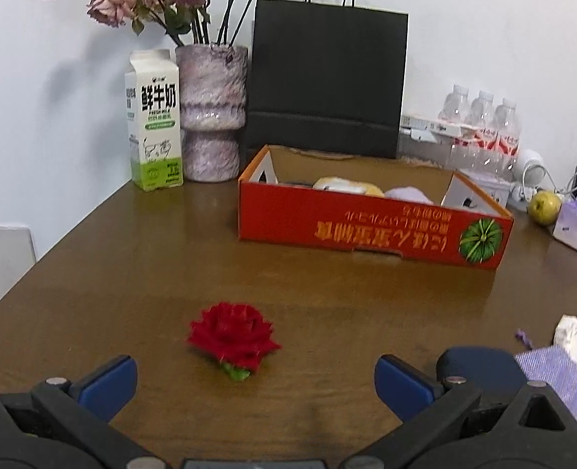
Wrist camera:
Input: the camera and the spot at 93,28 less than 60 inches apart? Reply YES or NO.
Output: YES
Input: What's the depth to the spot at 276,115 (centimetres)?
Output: 59.4 centimetres
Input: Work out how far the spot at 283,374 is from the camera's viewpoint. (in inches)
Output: 9.5 inches
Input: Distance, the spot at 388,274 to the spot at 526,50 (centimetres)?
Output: 66.6 centimetres
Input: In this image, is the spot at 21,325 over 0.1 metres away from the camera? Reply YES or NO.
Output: YES
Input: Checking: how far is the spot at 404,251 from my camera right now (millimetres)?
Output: 413 millimetres
